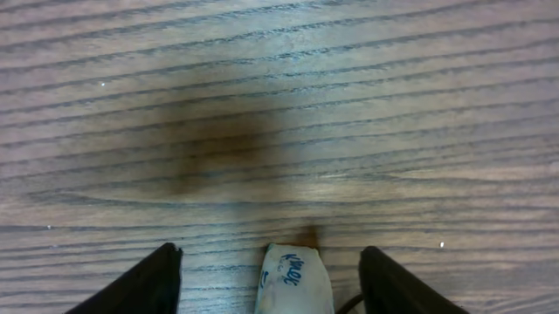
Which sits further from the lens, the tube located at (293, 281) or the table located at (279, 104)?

The table

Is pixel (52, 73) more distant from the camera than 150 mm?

No

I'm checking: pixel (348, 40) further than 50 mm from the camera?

Yes

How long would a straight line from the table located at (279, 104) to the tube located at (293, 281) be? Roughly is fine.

~70 mm

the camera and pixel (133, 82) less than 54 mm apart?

No

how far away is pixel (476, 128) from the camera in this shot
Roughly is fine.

~133 mm

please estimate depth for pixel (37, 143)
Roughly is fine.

~113 mm

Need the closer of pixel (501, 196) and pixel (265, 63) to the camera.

Pixel (265, 63)

